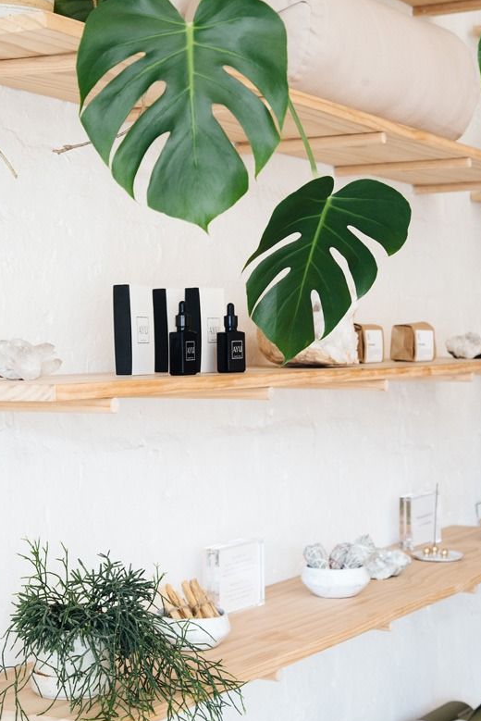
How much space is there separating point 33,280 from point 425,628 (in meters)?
1.56

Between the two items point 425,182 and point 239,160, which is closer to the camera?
point 239,160

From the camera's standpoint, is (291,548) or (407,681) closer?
(291,548)

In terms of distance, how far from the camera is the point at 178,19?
104 cm

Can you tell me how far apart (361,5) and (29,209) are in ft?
2.51

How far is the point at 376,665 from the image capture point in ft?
8.53

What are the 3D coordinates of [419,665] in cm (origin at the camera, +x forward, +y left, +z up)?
(279, -43, -73)

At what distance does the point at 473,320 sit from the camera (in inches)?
121

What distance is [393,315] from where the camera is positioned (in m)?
2.67

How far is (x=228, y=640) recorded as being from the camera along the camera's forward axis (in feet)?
6.02

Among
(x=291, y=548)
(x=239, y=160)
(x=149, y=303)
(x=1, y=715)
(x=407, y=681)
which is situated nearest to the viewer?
(x=239, y=160)

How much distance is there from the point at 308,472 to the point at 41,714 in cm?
101

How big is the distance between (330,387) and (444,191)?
89 cm

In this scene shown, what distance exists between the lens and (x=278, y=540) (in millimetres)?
2265

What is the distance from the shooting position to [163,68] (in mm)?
1064

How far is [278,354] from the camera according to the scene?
80.4 inches

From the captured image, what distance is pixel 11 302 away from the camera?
1.63m

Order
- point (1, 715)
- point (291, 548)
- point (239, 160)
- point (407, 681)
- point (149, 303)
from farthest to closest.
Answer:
point (407, 681)
point (291, 548)
point (149, 303)
point (1, 715)
point (239, 160)

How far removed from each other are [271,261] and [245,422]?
0.86m

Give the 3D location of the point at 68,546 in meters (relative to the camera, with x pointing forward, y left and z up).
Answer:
(1.73, 0.26, -0.28)

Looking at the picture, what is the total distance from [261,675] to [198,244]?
0.76 meters

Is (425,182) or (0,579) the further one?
(425,182)

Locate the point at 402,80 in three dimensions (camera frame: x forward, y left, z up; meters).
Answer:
(2.15, -0.30, 0.52)
